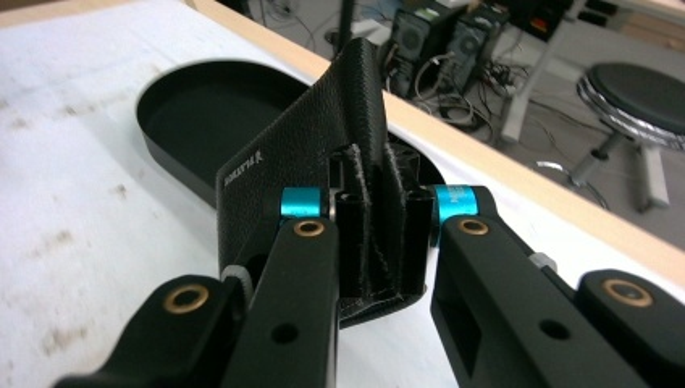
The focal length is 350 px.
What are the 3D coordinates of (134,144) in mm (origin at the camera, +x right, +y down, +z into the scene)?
(-184, -43, 310)

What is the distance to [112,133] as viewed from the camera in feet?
1.034

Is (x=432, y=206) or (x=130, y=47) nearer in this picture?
(x=432, y=206)

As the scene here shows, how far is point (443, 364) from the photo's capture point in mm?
224

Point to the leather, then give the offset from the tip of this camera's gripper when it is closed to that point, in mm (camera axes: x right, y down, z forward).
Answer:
(299, 154), offset (-25, -21, 19)

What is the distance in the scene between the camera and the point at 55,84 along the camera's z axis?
1.147 ft

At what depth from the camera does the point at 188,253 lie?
248 mm

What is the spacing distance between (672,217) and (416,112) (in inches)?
62.04

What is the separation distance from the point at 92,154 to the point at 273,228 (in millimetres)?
290

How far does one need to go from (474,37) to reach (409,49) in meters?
0.289

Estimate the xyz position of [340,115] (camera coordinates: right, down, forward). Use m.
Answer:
(-0.001, -0.025, 0.114)

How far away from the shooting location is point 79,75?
1.200ft

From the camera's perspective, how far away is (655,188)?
1.408 meters

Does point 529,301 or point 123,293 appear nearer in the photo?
point 529,301

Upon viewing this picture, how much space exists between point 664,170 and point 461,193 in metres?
2.073

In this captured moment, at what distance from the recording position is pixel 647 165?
150.4 cm

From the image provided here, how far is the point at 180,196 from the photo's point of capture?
11.01 inches

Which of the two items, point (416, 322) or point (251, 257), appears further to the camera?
point (416, 322)

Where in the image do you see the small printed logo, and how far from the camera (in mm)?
(241,172), 162 mm
